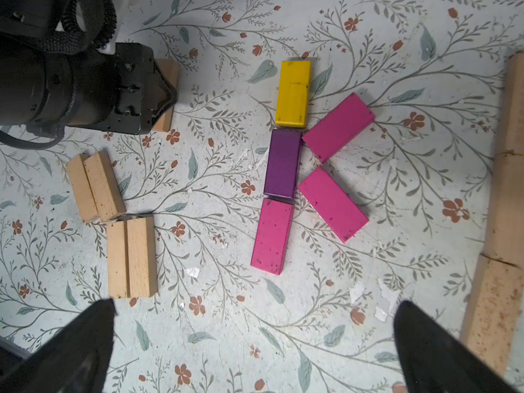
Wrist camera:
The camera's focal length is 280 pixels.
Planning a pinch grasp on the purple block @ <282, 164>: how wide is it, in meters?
Maybe 0.030m.
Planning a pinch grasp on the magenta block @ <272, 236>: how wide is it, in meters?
Maybe 0.029m.
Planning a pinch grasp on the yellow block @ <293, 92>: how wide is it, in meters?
Maybe 0.030m.
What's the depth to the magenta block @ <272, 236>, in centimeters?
The magenta block @ <272, 236> sits about 26.1cm away.
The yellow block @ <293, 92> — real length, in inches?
It's 2.4in long.
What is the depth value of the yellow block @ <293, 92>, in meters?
The depth is 0.274m.
